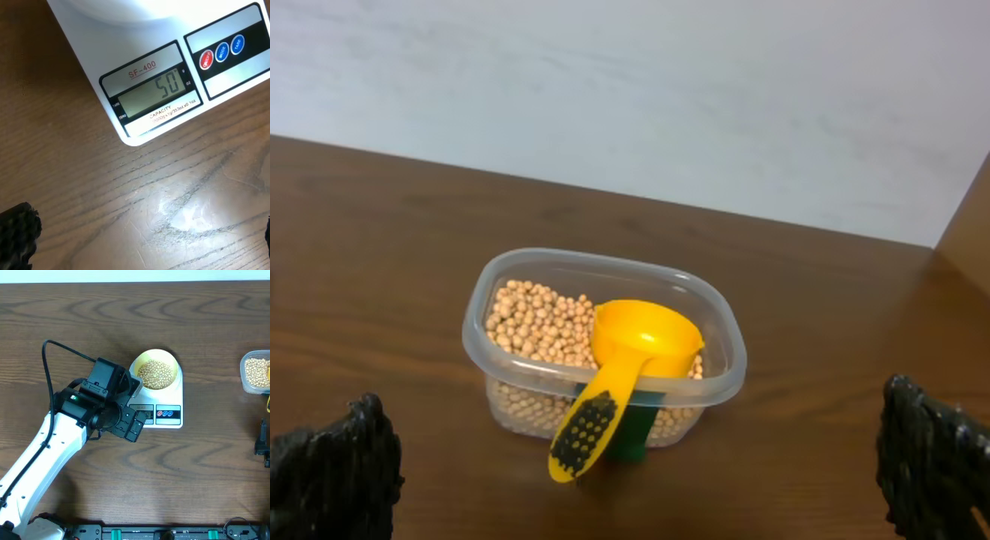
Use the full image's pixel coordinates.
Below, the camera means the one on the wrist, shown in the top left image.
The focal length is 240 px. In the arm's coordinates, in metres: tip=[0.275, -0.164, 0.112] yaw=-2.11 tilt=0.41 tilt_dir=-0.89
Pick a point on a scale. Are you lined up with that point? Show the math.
Scale: at (169, 75)
Spot straight below the gripper: (135, 163)
Offset right in the image ≈ 0.026 m
Offset up in the image ≈ 0.074 m
Image right, in the arm's axes = (cos(yaw), sin(yaw)) = (cos(-2.11), sin(-2.11)) = (-0.513, -0.858)
Image up, in the arm's axes = (-sin(yaw), cos(yaw)) = (0.858, -0.513)
Move = offset right * image right + offset up * image up = 0.026 * (-0.513, -0.858) + 0.074 * (0.858, -0.513) = (0.050, -0.060) m
New position = tip + move = (0.275, -0.164) + (0.050, -0.060) = (0.325, -0.224) m
Distance to move = sqrt(0.050^2 + (-0.060)^2) = 0.078 m
Lined up (within 0.02 m)? 0.078 >= 0.02, so no
